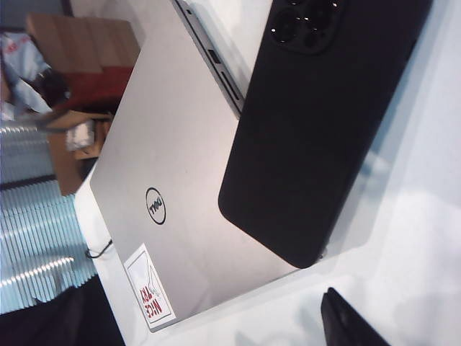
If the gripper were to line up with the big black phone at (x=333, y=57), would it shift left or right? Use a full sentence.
Aligning the TCP with the big black phone at (x=333, y=57) requires a shift to the right.
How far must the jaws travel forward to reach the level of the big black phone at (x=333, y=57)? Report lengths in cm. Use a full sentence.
The approach depth from the fingertips to the big black phone at (x=333, y=57) is about 11.5 cm.
